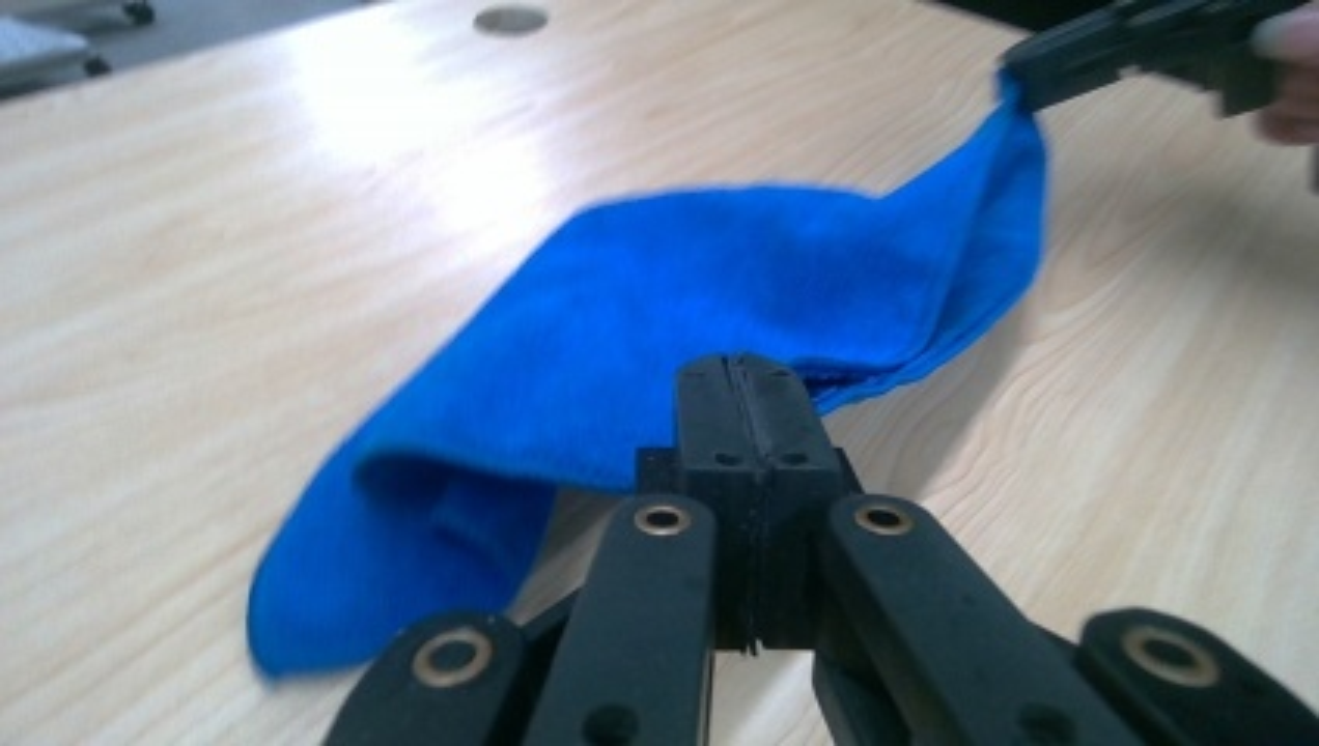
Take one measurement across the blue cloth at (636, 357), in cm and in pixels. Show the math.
True size ≈ 31.2 cm
Opposite edges: (258, 566), (1037, 137)
Size in the image = sqrt((1037 - 258)^2 + (566 - 137)^2) = 889 px
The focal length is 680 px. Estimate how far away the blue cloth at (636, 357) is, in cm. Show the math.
Depth = focal length * true size / size in the image = 680 * 31.2 / 889 = 23.9 cm
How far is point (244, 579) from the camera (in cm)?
18.9
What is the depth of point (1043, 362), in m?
0.26
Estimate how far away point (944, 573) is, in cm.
6.3
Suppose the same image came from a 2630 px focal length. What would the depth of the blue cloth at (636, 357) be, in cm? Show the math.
Depth = focal length * true size / size in the image = 2630 * 31.2 / 889 = 92.3 cm
